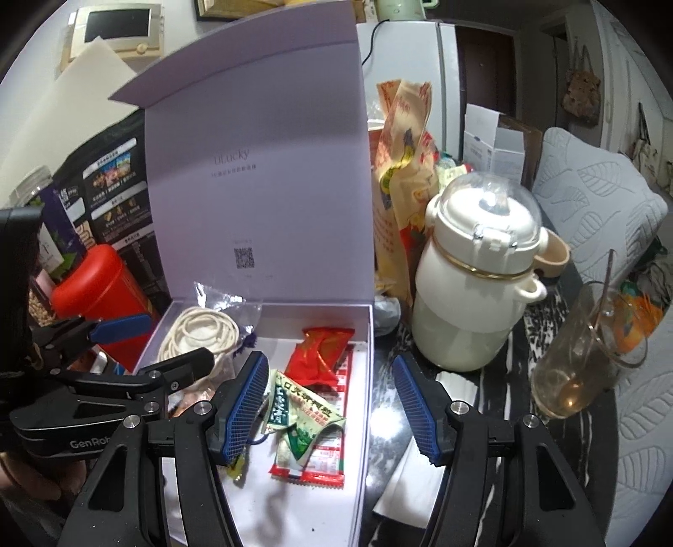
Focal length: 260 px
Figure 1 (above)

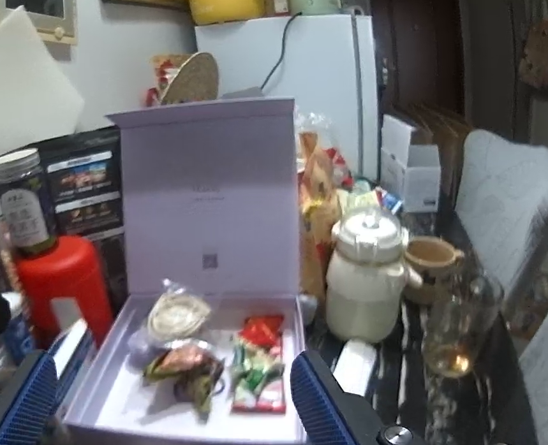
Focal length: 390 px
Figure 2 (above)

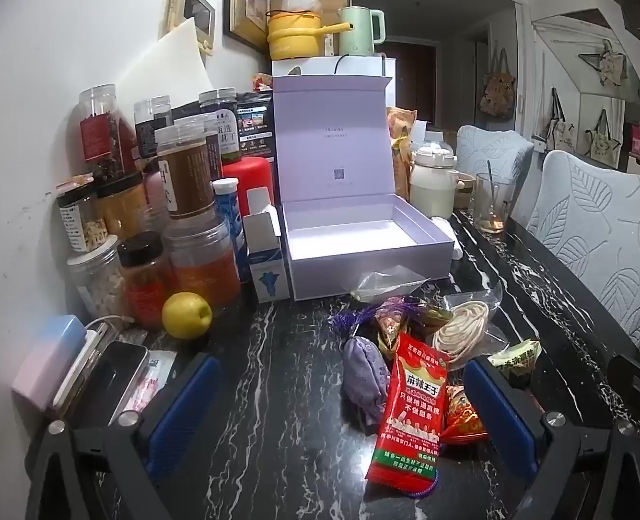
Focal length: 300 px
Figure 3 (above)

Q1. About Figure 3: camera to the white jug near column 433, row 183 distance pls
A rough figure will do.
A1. Along the camera's viewing axis, the white jug near column 433, row 183 is 52 centimeters out.

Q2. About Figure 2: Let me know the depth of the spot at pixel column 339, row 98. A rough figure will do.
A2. The spot at pixel column 339, row 98 is at a depth of 106 centimeters.

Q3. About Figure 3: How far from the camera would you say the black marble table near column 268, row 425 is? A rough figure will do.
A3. The distance from the camera to the black marble table near column 268, row 425 is 22 centimeters.

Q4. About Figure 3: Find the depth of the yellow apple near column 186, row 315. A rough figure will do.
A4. The range from the camera to the yellow apple near column 186, row 315 is 29 centimeters.

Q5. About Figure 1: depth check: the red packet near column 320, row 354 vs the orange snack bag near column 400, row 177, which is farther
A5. Measured from the camera, the farther of the red packet near column 320, row 354 and the orange snack bag near column 400, row 177 is the red packet.

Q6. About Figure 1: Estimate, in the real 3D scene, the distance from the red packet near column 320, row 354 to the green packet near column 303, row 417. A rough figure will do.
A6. The 3D distance between the red packet near column 320, row 354 and the green packet near column 303, row 417 comes to 6 centimeters.

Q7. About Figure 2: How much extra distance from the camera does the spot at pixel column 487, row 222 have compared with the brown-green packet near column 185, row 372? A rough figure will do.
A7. Subtracting the depth of the brown-green packet near column 185, row 372 from that of the spot at pixel column 487, row 222 gives 36 centimeters.

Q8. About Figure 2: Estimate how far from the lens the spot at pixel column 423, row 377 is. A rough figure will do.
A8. The depth of the spot at pixel column 423, row 377 is 42 centimeters.

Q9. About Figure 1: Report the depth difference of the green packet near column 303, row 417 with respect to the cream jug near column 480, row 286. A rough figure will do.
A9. Compared with the cream jug near column 480, row 286, the green packet near column 303, row 417 is farther from the lens by 3 centimeters.

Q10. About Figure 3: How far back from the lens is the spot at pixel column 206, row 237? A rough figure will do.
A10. The scene depth at the spot at pixel column 206, row 237 is 31 centimeters.

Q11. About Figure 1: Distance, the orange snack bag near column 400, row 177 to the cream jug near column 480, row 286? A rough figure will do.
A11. Taking depth into account, the orange snack bag near column 400, row 177 and the cream jug near column 480, row 286 are 9 centimeters apart.

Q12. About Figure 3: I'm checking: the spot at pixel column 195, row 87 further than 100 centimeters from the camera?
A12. no

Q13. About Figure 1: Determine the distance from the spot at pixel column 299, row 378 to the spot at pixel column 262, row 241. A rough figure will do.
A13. The spot at pixel column 299, row 378 and the spot at pixel column 262, row 241 are 12 centimeters apart.

